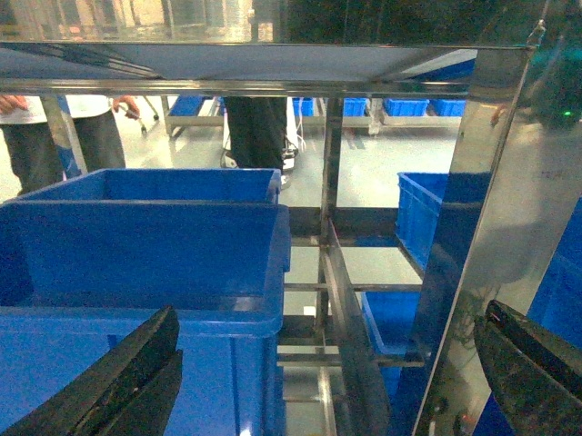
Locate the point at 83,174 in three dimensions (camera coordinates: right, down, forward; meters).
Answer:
(-0.506, -0.123, 0.859)

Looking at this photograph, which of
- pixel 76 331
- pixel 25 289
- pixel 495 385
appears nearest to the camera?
pixel 495 385

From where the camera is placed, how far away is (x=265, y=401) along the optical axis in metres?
0.336

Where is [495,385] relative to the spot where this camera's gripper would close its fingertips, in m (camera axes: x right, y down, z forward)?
(0.042, 0.019, -0.005)

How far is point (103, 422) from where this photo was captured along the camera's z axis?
0.226 feet

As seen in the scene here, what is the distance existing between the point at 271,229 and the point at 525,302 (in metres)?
0.436

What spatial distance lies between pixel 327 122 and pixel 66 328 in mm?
703

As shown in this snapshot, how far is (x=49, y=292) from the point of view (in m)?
0.624

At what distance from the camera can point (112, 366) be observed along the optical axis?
0.073m

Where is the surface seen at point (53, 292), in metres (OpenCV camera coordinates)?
(-0.420, 0.112, 0.626)

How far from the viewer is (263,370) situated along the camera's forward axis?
316 mm

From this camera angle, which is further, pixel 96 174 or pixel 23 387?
pixel 96 174

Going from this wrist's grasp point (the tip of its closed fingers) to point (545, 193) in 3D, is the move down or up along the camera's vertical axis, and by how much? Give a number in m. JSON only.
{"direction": "up", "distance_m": 0.036}

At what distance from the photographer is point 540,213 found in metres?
0.150

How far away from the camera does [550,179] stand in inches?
5.58

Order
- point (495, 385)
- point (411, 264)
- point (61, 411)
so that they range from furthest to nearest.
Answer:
1. point (411, 264)
2. point (495, 385)
3. point (61, 411)

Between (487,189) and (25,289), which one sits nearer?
(487,189)

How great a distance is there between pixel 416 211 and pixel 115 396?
0.796 meters

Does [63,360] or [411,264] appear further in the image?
[411,264]

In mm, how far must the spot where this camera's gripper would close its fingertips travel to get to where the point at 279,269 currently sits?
276

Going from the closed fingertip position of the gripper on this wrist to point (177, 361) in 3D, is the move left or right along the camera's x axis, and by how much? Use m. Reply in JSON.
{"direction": "left", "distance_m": 0.041}

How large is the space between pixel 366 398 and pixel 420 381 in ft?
0.733

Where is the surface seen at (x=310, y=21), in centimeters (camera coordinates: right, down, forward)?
(0.4, -6.7, 11.9)

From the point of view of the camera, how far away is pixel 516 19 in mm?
127

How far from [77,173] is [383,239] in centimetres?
78.2

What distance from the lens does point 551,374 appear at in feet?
0.249
